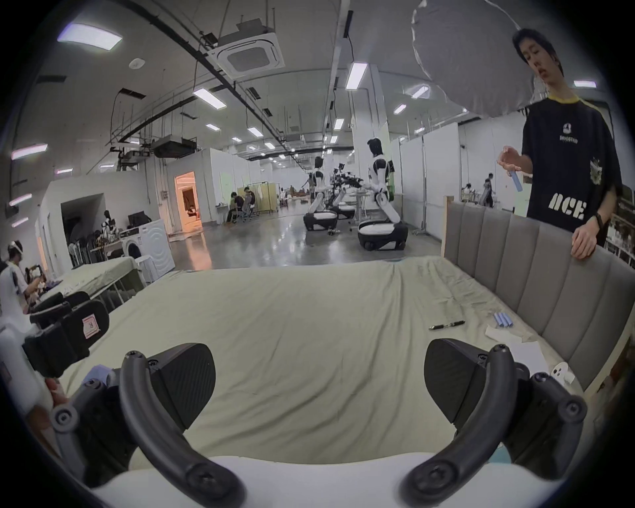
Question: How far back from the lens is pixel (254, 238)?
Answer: 4.09 m

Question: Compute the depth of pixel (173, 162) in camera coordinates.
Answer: 5.66 m

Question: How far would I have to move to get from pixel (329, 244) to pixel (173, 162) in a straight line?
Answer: 7.58 m

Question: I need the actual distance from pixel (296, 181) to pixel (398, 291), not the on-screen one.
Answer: 7.68 m

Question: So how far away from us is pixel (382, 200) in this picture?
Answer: 2.44 m

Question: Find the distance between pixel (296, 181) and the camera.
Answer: 7.58 m

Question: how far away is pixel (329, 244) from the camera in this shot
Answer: 3.10 m

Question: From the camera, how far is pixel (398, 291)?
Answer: 0.74 m

